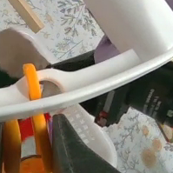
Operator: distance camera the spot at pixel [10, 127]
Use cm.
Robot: 12.7
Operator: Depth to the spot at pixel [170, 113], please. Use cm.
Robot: 34.8
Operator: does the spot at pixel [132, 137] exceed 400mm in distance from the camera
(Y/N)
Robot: Y.
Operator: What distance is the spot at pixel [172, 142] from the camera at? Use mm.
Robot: 829
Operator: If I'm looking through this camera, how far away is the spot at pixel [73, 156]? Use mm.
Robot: 99
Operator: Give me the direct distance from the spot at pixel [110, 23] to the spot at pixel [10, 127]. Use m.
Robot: 0.051
